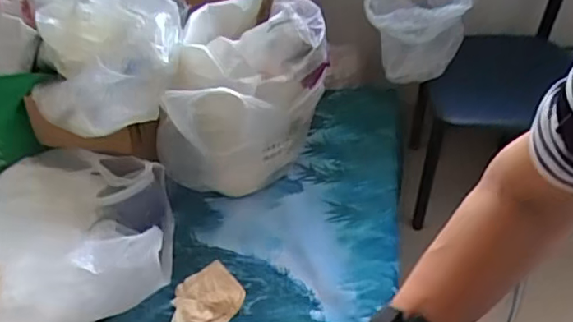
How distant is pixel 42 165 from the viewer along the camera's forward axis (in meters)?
1.121

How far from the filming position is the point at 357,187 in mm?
1231

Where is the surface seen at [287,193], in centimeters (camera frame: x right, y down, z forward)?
(0.1, 6.9, 120.1)

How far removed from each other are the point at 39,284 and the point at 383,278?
23.52 inches

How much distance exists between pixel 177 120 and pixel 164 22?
0.627 ft

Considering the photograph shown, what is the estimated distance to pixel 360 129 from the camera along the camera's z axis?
1.333 m

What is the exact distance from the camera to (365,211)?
1.161m

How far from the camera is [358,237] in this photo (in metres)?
1.121

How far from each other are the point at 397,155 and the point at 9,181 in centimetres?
82.3

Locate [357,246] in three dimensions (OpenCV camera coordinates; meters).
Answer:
(0.135, 0.165, 1.097)

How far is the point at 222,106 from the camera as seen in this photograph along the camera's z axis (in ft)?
3.333

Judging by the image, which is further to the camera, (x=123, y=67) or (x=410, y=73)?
(x=410, y=73)

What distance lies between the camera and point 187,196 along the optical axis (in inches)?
45.46

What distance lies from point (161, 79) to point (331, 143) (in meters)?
0.448

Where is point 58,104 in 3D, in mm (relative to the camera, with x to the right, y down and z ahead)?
(-415, -103, 1011)

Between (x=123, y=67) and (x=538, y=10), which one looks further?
(x=538, y=10)

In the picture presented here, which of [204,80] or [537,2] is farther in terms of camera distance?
[537,2]

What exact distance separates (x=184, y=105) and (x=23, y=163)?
38.8cm

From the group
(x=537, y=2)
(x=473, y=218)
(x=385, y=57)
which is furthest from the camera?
(x=537, y=2)

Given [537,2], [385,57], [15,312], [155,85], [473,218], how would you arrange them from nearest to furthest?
[473,218], [15,312], [155,85], [385,57], [537,2]

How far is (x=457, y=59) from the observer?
4.818 feet

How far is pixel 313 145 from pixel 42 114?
1.915ft

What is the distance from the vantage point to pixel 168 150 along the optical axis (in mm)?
1082
